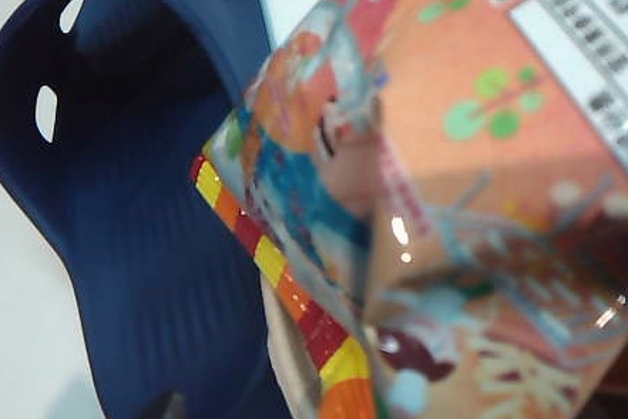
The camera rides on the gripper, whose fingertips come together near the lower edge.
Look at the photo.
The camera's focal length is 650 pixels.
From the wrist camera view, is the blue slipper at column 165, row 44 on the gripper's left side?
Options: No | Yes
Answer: Yes
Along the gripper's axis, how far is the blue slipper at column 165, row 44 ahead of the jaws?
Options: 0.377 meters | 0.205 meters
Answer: 0.205 meters
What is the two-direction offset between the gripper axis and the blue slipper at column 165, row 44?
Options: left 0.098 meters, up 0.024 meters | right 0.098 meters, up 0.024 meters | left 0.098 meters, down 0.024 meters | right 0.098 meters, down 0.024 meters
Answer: left 0.098 meters, down 0.024 meters
